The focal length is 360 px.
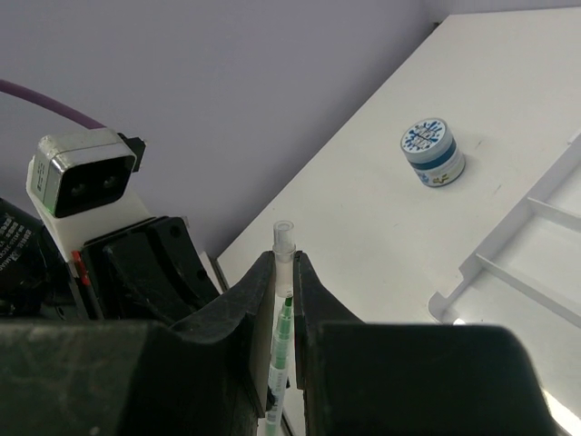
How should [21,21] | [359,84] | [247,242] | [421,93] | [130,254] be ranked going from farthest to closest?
[359,84], [247,242], [421,93], [21,21], [130,254]

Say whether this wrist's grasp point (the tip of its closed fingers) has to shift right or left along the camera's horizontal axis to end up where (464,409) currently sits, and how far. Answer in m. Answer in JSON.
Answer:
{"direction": "right", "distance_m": 0.020}

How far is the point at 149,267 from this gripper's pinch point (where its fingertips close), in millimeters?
94

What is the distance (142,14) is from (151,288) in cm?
54.3

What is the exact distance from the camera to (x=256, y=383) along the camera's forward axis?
0.071 m

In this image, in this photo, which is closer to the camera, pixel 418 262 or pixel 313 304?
pixel 313 304

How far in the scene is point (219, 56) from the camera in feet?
2.086

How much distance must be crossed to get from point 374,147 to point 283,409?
598 mm

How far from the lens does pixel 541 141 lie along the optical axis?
43.1cm

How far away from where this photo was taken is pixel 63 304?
237 mm

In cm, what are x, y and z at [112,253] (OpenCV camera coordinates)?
(-9.9, 2.1, 18.9)

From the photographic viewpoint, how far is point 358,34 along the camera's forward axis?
0.725m

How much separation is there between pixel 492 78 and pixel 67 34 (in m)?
0.654

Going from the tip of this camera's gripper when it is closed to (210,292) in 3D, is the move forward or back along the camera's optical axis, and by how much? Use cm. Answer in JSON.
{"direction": "forward", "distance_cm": 6.8}

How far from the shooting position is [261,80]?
68.3 cm

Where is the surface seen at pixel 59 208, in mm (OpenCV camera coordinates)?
(-125, -4, 185)

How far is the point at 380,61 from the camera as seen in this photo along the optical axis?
76.9 centimetres

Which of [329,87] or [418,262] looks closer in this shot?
[418,262]

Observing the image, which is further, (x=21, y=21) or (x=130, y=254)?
(x=21, y=21)

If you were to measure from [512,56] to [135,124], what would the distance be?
628 mm

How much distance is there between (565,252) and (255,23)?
589mm

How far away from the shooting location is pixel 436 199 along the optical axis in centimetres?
48.0

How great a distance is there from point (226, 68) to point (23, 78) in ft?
1.028

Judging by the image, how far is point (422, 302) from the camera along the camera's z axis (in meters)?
0.410

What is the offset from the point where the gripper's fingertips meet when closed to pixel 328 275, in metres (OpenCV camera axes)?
(0.049, 0.069, 0.375)

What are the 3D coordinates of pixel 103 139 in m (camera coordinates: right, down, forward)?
(-0.106, -0.041, 0.193)

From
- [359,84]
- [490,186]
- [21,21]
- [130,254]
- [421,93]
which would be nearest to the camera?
[130,254]
